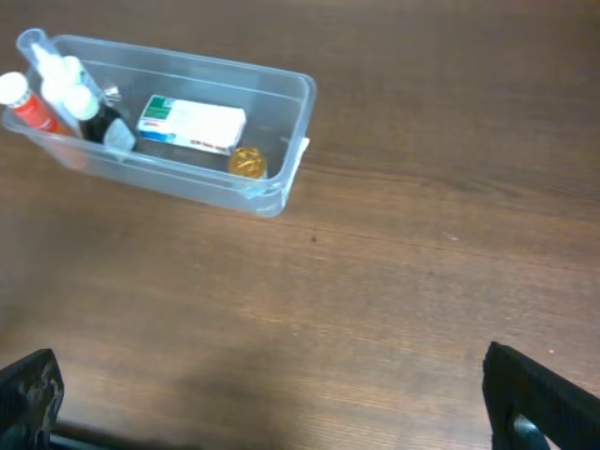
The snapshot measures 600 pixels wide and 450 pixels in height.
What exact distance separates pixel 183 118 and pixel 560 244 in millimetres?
436

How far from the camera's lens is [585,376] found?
401mm

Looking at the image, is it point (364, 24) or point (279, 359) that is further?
point (364, 24)

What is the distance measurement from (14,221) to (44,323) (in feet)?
0.462

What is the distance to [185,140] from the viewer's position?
0.476m

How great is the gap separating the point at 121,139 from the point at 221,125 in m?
0.121

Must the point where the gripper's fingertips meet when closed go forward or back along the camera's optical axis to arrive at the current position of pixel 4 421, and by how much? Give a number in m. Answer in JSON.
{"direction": "back", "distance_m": 0.025}

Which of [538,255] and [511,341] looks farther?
[538,255]

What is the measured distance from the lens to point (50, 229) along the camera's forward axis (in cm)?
45.9

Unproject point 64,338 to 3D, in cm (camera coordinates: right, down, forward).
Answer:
(-25.4, 12.3, 41.2)

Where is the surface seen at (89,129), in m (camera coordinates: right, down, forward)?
(-0.228, -0.104, 0.417)

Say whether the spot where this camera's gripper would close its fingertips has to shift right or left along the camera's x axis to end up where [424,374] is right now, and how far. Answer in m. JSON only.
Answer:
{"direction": "right", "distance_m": 0.128}

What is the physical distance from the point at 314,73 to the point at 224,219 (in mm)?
235

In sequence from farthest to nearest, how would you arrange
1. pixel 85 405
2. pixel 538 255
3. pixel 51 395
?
pixel 538 255 → pixel 85 405 → pixel 51 395

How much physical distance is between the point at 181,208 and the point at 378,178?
9.12 inches

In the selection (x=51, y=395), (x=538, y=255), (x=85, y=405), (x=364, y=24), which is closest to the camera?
(x=51, y=395)

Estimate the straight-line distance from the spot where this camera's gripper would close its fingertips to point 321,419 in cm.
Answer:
32.9

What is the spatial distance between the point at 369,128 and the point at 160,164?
25.7 cm

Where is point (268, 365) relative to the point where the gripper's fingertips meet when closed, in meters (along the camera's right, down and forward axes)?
(-0.022, 0.106, 0.309)

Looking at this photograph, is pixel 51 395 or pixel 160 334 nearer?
pixel 51 395

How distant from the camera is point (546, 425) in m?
0.078

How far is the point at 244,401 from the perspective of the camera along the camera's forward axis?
39.1cm

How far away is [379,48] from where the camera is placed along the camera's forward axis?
554 millimetres

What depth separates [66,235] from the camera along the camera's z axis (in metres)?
0.456

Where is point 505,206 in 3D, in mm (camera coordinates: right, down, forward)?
(222, -20, 466)

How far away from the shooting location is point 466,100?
519 mm

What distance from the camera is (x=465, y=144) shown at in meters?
0.495
